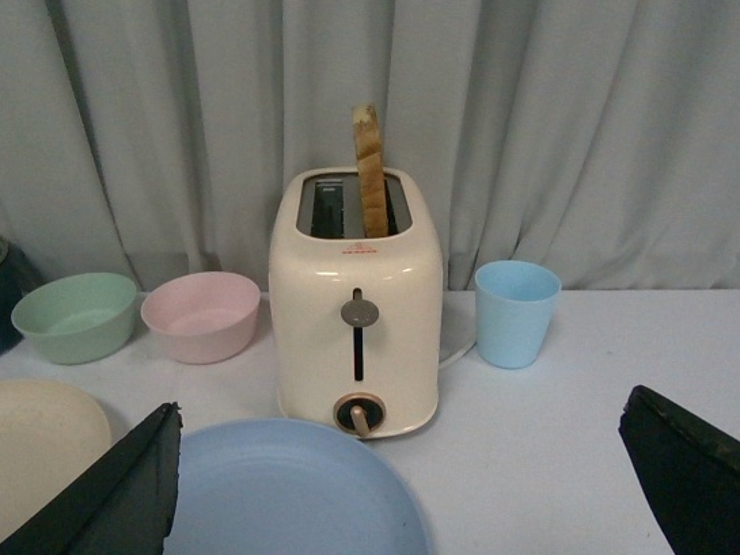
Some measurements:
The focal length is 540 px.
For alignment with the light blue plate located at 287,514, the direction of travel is left.
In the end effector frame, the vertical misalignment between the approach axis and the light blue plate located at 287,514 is 26cm down.
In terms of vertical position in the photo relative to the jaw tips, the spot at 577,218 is further up.
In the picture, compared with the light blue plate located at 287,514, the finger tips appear higher.
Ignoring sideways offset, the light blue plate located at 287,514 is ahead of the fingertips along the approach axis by 17cm.
